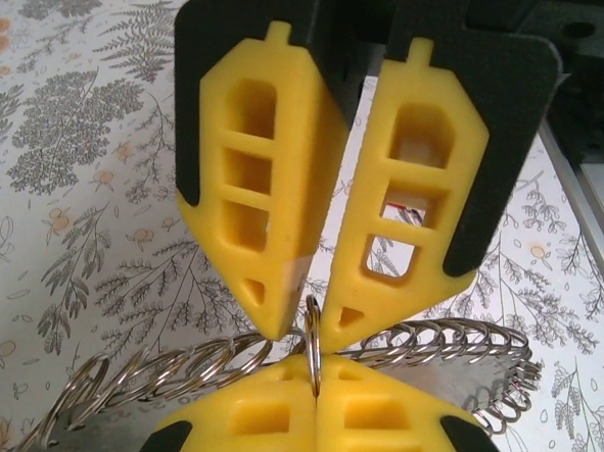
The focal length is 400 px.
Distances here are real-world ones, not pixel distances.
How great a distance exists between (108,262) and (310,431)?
0.790 feet

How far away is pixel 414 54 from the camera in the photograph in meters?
0.062

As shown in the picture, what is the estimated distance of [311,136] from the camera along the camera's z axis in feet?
0.253

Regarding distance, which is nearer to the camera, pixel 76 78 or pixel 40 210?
pixel 40 210

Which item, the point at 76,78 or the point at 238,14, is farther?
the point at 76,78

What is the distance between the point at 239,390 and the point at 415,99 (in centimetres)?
6.0

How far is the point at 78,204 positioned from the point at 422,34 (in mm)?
295

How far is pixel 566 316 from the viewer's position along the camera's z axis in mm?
239

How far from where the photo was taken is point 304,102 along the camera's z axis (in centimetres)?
7.2

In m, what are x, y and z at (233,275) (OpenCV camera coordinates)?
(-0.015, 0.011, 0.086)

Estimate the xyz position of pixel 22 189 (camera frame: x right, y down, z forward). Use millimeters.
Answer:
(-211, -28, 301)

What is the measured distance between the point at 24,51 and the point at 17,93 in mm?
71

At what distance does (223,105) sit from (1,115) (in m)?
0.379

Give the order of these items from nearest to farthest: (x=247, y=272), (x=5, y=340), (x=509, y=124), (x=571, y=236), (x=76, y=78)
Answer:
1. (x=509, y=124)
2. (x=247, y=272)
3. (x=5, y=340)
4. (x=571, y=236)
5. (x=76, y=78)

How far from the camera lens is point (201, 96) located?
0.248 feet

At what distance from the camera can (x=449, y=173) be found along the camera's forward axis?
66 mm

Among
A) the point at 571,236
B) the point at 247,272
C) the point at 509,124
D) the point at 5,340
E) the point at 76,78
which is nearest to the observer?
the point at 509,124

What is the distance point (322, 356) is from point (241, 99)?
56 millimetres

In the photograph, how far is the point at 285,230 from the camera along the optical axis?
79mm

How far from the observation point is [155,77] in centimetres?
38.2

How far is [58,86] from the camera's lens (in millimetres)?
375

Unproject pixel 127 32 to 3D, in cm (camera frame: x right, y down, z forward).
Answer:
(-18.9, -21.0, 43.0)

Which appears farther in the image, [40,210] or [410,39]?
[40,210]
